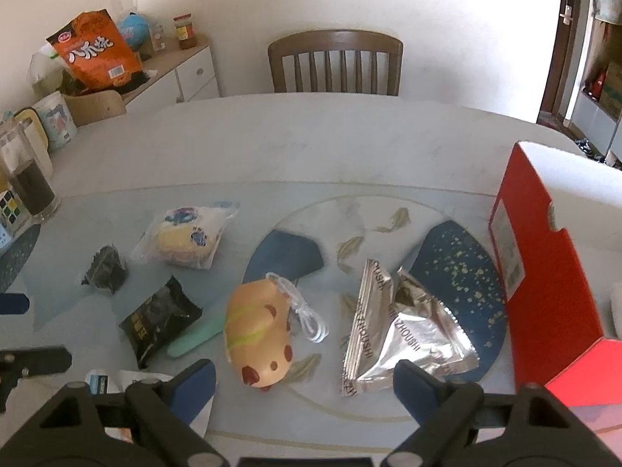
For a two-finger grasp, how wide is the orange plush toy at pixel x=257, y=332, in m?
Roughly 0.047 meters.
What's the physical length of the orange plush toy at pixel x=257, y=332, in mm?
I make the orange plush toy at pixel x=257, y=332 about 77 millimeters.
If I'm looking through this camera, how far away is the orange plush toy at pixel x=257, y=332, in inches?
Approximately 8.9 inches.
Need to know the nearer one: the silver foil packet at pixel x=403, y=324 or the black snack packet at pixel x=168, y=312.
The silver foil packet.
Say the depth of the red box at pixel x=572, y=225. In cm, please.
I'd estimate 29.9 centimeters.
